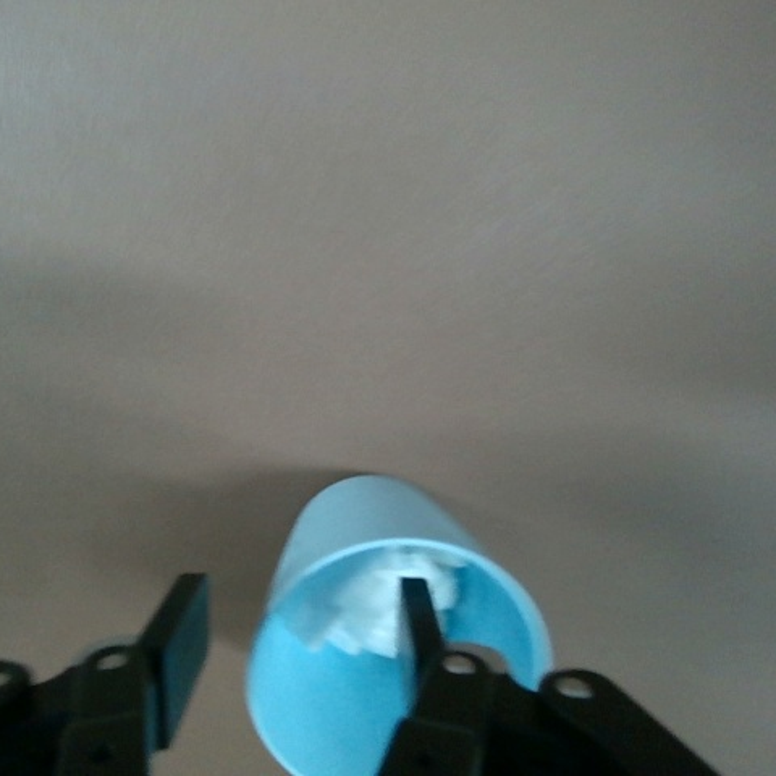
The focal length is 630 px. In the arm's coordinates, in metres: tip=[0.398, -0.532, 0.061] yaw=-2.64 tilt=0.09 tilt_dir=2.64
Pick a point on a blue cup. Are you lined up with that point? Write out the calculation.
Blue cup: pixel (327, 702)
Where the gripper would land: (302, 593)
Error right in the image ≈ 0.007 m
Error up in the image ≈ -0.028 m
Image right, in the arm's axes = (cos(yaw), sin(yaw)) = (cos(-2.64), sin(-2.64)) = (-0.877, -0.481)
Image up, in the arm's axes = (-sin(yaw), cos(yaw)) = (0.481, -0.877)
Move = error right × image right + error up × image up = 0.007 × (-0.877, -0.481) + (-0.028) × (0.481, -0.877) = (-0.020, 0.021) m
Goal = tip + move = (0.398, -0.532) + (-0.020, 0.021) = (0.378, -0.511) m
Length of the move = √((-0.020)² + 0.021²) = 0.029 m
Lined up (within 0.02 m)? 0.029 ≥ 0.02, so no
